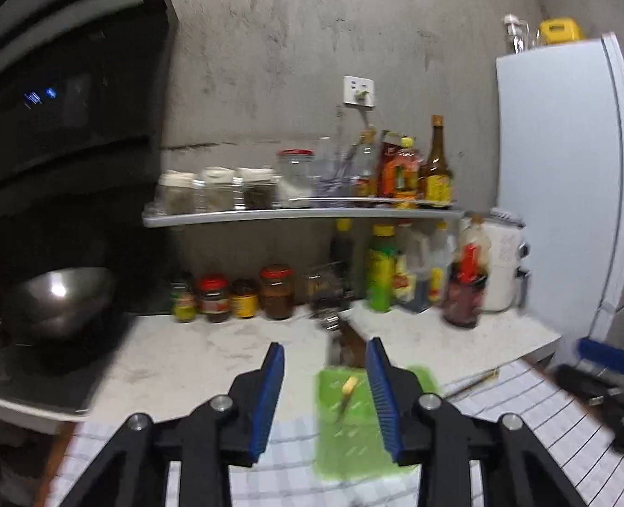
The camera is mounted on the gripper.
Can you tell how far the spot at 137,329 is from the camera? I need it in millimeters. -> 637 millimeters
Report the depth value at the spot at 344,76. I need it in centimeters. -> 67.7 centimeters
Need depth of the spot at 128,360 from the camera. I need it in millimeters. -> 502 millimeters
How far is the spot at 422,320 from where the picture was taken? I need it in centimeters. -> 71.5 centimeters
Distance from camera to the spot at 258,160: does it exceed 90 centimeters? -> nope
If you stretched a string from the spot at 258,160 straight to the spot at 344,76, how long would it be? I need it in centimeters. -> 34.0 centimeters
